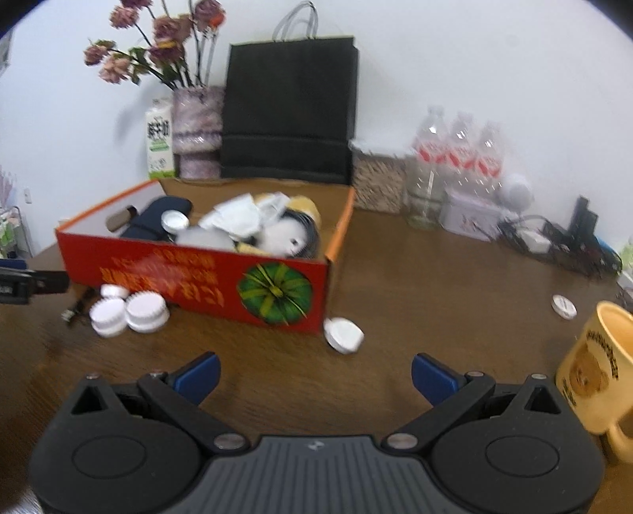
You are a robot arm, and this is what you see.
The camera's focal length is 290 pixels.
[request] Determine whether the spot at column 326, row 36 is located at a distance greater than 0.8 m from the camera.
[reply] no
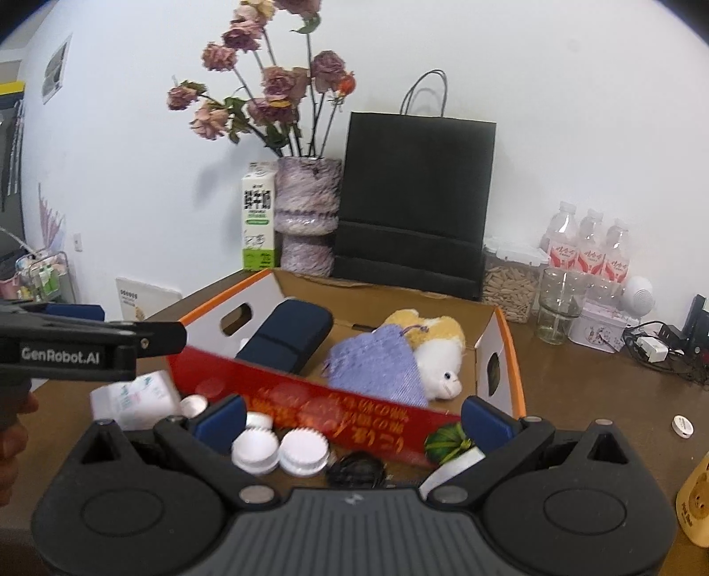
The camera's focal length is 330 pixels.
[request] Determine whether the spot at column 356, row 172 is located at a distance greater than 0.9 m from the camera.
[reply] no
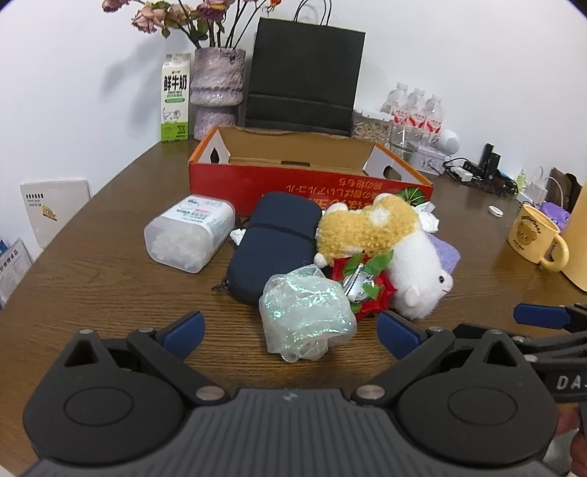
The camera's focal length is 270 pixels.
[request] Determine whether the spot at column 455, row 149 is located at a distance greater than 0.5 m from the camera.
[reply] yes
